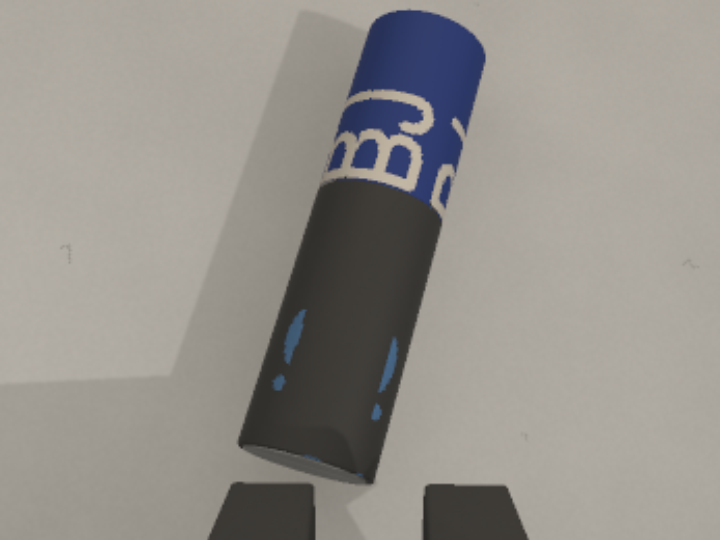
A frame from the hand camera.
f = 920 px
From the camera, how far is point (679, 82)?
[a] 15.5 centimetres [b] 36.5 centimetres [c] 56.0 centimetres [d] 23.8 centimetres
-> [a]
From the camera, how far is the battery at (366, 252)?
[a] 6.4 centimetres [b] 11.9 centimetres
-> [b]
From the camera, how far is point (270, 462)?
[a] 12.8 centimetres [b] 48.0 centimetres [c] 24.8 centimetres [d] 6.6 centimetres
-> [a]
From the camera, how far is point (708, 447)?
[a] 13.8 centimetres [b] 27.2 centimetres
-> [a]
From the camera, how far is point (380, 223)?
[a] 12.1 centimetres [b] 21.7 centimetres [c] 39.1 centimetres
-> [a]
